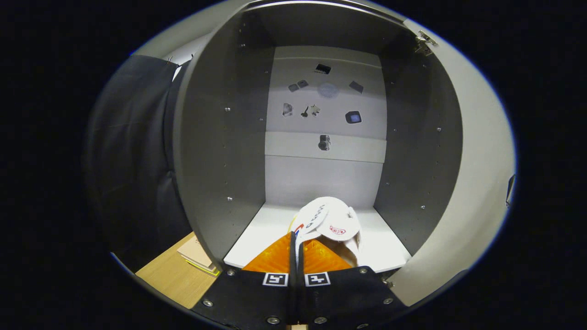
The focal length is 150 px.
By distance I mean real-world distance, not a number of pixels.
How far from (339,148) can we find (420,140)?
211 millimetres

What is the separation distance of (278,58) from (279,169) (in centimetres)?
40.3

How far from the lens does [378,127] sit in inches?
13.98

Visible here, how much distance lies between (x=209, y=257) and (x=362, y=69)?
62.8 centimetres

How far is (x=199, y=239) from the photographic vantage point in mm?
149

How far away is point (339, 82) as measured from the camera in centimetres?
34.4

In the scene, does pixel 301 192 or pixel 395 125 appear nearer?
pixel 395 125

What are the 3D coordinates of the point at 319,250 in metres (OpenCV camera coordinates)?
(0.017, 0.072, 0.103)

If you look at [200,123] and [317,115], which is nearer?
[200,123]

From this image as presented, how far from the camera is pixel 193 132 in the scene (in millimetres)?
133

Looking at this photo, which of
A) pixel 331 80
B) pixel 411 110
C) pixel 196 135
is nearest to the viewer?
pixel 196 135

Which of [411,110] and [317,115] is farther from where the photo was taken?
[317,115]

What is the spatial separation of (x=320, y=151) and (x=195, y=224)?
33.4cm

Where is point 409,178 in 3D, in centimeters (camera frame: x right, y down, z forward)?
(22.8, 1.9, 24.6)

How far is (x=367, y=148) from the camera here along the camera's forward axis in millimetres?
370

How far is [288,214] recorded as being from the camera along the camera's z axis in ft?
1.213

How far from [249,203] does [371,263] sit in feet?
0.928

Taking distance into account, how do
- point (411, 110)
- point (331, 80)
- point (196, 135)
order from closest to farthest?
point (196, 135)
point (411, 110)
point (331, 80)

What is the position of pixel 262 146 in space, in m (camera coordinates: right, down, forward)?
(-0.091, -0.071, 0.375)

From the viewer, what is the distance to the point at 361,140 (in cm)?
36.8

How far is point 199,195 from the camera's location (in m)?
0.152

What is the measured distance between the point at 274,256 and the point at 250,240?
0.193 metres

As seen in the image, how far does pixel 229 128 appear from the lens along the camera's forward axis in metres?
0.211
